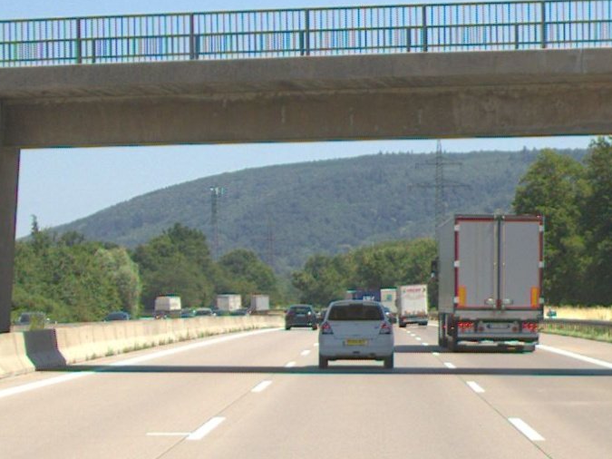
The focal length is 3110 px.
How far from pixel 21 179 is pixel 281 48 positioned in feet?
22.0

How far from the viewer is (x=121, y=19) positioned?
2572 inches

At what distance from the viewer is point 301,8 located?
211 ft

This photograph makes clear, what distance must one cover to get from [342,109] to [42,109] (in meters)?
6.68

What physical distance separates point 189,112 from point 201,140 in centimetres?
63

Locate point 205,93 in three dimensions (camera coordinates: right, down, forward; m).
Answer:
(-2.15, -2.88, 66.73)

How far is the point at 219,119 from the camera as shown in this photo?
6669cm

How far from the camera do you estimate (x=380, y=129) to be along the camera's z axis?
65.9 m

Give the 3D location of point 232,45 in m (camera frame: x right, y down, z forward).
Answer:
(-1.68, -4.16, 71.26)

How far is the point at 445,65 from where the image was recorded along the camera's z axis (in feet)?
208

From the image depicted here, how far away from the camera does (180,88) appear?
2627 inches

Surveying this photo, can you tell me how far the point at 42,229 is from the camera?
70382 mm

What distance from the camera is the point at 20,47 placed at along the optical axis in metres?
66.1

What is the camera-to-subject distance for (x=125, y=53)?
65375 millimetres

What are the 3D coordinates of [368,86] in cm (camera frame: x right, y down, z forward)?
(132, -300, 6576)

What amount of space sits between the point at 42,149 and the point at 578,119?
41.0 ft

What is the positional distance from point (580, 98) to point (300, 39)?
596 centimetres
